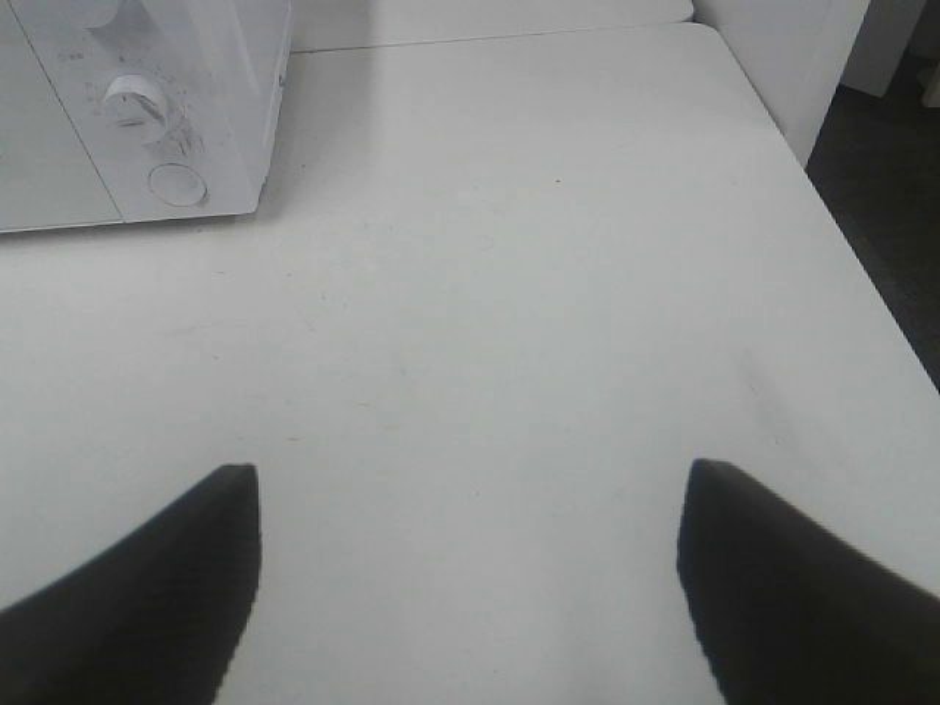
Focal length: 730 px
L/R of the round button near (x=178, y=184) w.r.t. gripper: left
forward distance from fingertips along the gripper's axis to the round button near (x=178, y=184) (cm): 39.7
